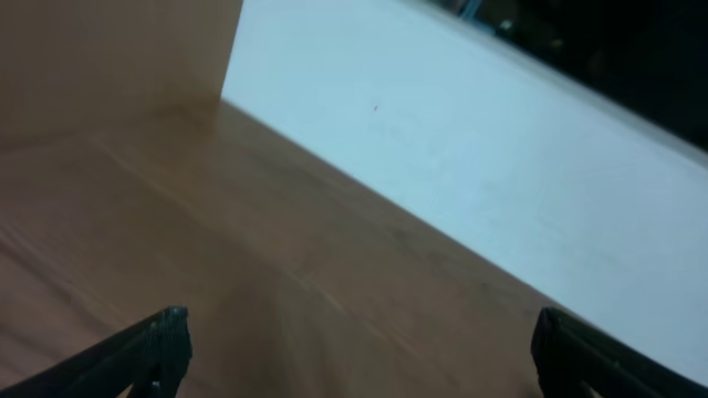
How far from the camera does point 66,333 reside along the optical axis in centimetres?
34.9

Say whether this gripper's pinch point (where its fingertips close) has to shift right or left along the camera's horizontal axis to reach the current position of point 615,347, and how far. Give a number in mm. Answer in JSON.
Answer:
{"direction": "right", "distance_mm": 52}

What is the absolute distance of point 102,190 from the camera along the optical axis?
1.646 feet

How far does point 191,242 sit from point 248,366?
194 mm

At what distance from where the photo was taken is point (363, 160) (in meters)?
0.785

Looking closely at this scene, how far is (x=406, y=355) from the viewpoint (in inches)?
19.44

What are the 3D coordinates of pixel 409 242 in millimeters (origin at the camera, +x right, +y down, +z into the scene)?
(104, 85, 707)

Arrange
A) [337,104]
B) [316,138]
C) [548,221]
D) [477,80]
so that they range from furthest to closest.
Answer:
[316,138]
[337,104]
[548,221]
[477,80]

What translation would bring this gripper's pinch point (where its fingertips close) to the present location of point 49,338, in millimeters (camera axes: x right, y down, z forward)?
(-293, 99, 244)

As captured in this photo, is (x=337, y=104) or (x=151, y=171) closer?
(x=151, y=171)

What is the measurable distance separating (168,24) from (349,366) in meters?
0.628

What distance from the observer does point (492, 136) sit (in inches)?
26.06

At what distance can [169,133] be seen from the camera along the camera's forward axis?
670 millimetres

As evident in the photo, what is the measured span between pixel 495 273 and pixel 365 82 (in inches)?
18.61

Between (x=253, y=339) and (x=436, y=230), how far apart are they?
0.474 m

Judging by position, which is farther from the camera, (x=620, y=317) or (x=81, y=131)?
(x=620, y=317)

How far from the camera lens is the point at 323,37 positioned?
27.81 inches

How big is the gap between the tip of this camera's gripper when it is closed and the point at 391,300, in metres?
0.489

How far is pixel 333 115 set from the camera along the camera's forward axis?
30.28 inches

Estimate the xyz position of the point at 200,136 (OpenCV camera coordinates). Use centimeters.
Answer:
(-30.5, -12.3, 70.0)

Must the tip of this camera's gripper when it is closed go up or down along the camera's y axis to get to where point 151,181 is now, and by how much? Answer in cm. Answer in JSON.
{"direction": "up", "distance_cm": 6.1}

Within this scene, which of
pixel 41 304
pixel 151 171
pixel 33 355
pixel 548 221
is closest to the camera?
pixel 33 355

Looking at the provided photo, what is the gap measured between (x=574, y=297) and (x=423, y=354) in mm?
416

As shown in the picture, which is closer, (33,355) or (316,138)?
(33,355)

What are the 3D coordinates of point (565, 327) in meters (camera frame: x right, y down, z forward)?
(0.046, 0.029, 0.079)

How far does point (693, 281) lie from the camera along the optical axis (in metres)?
0.644

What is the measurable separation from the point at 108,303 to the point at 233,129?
1.524 ft
